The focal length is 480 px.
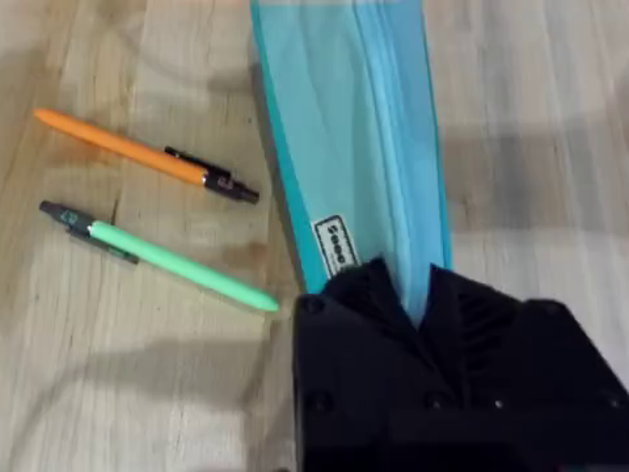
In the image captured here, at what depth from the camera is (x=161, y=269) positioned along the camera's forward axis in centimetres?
26.4

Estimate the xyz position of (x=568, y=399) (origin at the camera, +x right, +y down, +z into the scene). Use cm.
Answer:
(6.5, 4.2, 12.6)

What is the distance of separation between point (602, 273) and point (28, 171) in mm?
346

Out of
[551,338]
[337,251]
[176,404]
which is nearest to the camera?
[551,338]

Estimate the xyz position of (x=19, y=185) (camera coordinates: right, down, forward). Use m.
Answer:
(-0.174, -0.030, 0.271)

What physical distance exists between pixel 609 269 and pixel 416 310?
0.610 ft

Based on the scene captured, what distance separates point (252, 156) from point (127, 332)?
126 mm

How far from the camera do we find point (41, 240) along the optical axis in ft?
0.861

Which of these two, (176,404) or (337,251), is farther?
(176,404)

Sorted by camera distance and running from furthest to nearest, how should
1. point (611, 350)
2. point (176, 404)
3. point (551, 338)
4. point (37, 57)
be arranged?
point (37, 57) → point (611, 350) → point (176, 404) → point (551, 338)

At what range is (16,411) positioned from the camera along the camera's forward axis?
0.764ft

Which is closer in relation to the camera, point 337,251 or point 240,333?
point 337,251

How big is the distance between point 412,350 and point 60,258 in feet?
0.683

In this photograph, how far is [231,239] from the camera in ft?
0.902

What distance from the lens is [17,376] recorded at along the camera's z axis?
0.238 metres

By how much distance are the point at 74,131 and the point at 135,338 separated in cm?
13.0

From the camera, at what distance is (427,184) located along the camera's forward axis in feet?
0.604

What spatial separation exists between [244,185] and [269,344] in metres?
0.093

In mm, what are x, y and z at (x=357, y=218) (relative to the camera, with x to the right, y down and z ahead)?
(17, -7, 194)

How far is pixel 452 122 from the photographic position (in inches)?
12.50

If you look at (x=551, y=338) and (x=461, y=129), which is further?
(x=461, y=129)

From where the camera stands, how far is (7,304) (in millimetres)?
249

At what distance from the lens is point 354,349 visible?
142 mm
